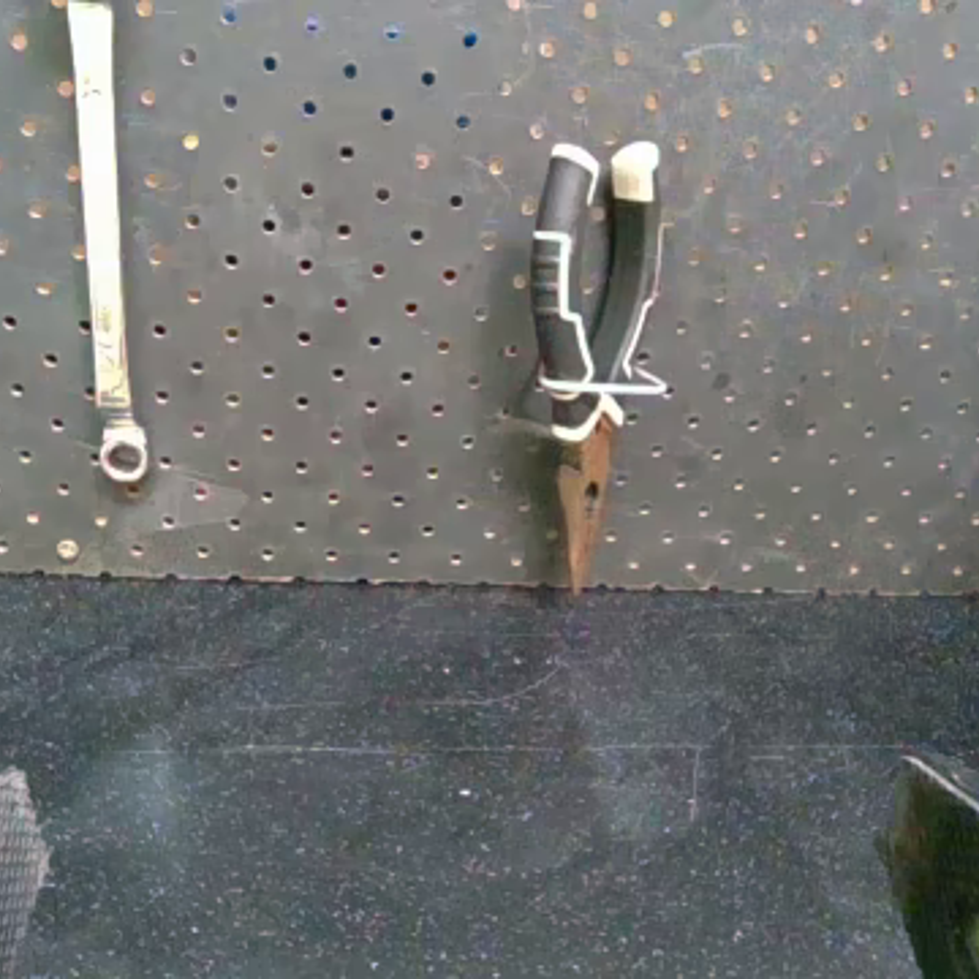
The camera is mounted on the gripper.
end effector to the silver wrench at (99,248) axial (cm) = 22.6
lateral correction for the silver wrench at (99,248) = left
